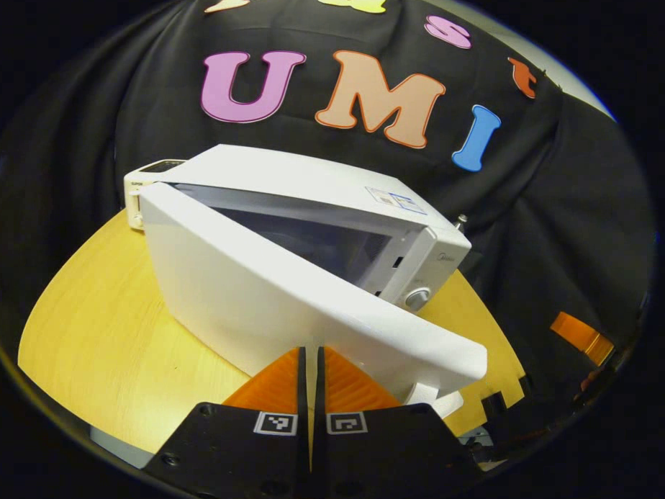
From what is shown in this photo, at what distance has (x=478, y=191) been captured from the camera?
66.3 cm

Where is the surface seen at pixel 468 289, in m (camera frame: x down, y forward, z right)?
(0.132, 0.601, 0.416)

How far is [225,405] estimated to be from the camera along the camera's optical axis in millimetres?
64

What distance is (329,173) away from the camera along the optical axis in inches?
13.13

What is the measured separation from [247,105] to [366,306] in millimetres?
671

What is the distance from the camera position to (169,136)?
49.8 cm

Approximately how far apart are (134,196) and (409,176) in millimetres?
752

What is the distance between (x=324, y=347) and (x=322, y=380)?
0.119 feet

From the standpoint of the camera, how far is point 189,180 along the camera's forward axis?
7.68 inches

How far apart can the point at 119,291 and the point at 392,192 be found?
503 millimetres

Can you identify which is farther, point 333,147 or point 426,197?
point 426,197

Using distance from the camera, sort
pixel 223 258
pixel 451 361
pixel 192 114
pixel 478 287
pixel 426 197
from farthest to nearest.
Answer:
pixel 478 287
pixel 426 197
pixel 192 114
pixel 223 258
pixel 451 361

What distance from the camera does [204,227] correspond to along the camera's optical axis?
14.8 cm

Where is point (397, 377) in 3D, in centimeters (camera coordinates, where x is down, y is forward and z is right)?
(9.7, 12.8, 4.6)

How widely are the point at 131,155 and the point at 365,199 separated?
2.514 ft

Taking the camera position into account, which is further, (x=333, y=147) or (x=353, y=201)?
(x=333, y=147)

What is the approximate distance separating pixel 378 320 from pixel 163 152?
790mm

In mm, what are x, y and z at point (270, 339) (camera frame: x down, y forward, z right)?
(82, 167, -49)

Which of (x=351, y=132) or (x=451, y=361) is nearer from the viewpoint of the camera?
(x=451, y=361)

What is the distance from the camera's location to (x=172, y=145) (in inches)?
20.47

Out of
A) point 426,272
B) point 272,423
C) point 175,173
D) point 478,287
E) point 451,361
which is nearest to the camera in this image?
point 272,423

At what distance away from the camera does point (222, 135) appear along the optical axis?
0.552m

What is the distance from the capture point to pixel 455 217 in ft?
2.463
